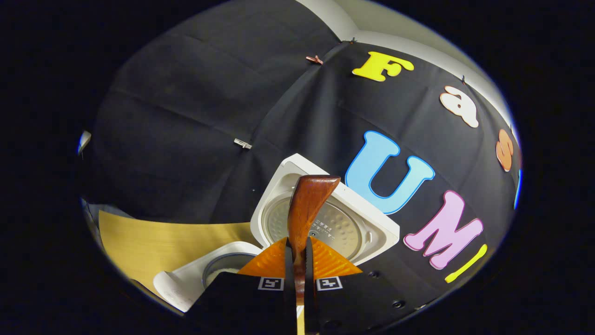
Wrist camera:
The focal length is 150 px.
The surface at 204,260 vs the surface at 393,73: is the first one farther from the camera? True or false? false
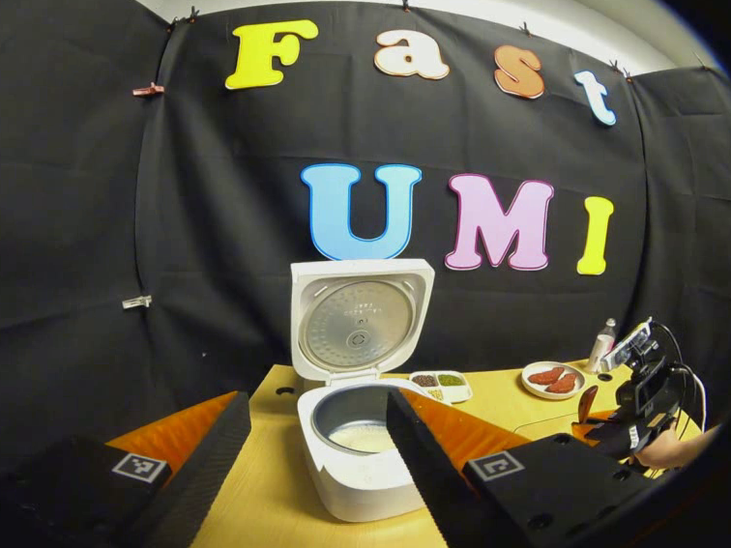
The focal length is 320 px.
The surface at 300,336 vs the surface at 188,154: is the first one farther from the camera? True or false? false
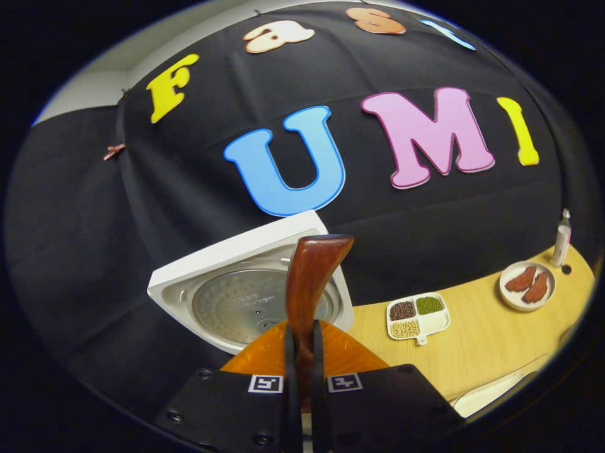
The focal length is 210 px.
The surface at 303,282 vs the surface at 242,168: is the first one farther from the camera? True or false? false
